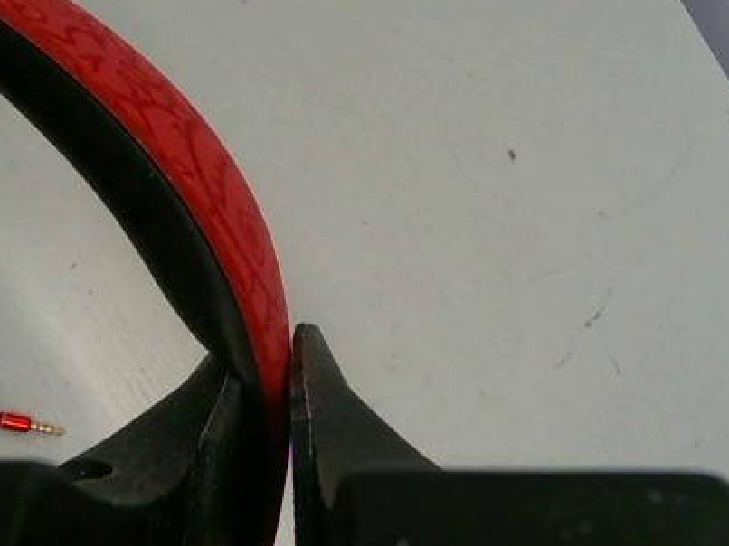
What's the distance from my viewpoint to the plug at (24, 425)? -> 29.6 centimeters
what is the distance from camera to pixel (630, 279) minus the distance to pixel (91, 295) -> 14.6 centimeters
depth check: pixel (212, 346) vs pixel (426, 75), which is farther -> pixel (426, 75)
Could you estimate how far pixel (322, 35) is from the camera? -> 40.3 centimeters
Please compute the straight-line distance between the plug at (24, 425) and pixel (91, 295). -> 6.5 centimeters
